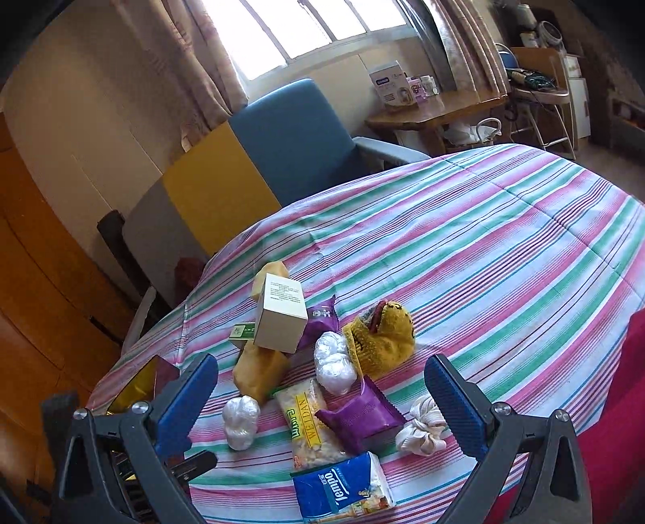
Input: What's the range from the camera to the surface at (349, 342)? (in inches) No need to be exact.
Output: 9 inches
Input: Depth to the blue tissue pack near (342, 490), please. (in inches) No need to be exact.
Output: 5 inches
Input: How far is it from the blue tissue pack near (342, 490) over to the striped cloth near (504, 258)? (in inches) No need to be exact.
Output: 12 inches
